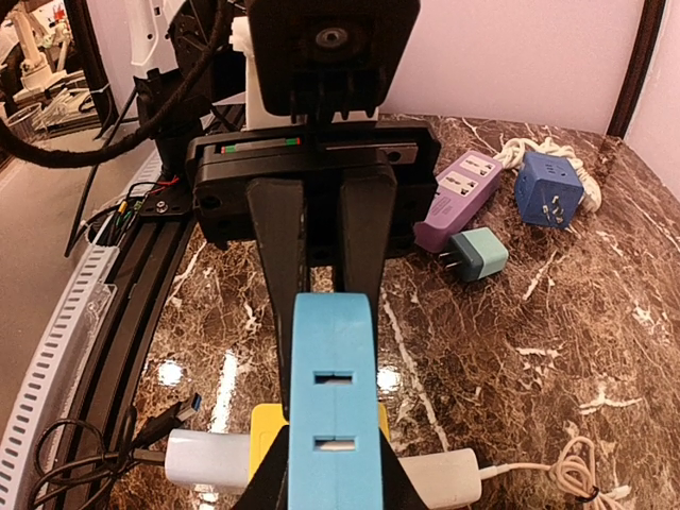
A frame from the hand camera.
Query: fingers to the yellow block how far
A rough figure will do. Reply in plain English.
Result: Straight-line range from the fingertips to the yellow block: 6 centimeters.
Query: Forward gap along the gripper's pointing direction between gripper tips and the dark-blue cube plug located at (548, 188)? A rough figure will do. Answer in a sentence.
Result: For the fingertips to be even with the dark-blue cube plug located at (548, 188), the arm must advance 26 centimeters.
Query: how much to move the arm left or right and up or down so it lines up with the purple power strip
A rough figure will do. Answer in a sentence.
Result: Pointing the fingers straight at the purple power strip calls for a shift of 14 centimeters right and 0 centimeters up.
Query: lateral/vertical alignment correction for the dark-blue cube plug located at (548, 188)
A rough figure will do. Answer in a sentence.
Result: To line the gripper up with the dark-blue cube plug located at (548, 188), it should move 22 centimeters right and 1 centimeter up.
Query: How far across, left or right, is the teal plug located at (475, 252) from the jaws? A rough figure will do. Answer in a sentence.
Result: The sideways correction needed to align the end effector with the teal plug located at (475, 252) is 12 centimeters right.
